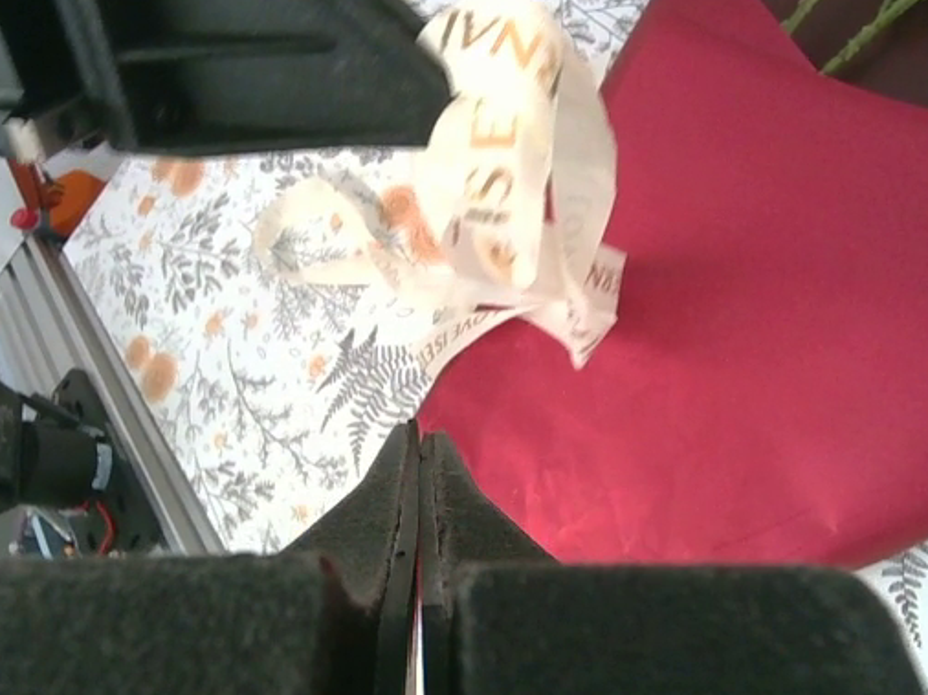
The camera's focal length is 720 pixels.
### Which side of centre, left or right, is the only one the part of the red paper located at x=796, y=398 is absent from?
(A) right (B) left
(B) left

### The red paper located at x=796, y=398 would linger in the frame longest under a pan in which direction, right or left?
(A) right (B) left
(A) right

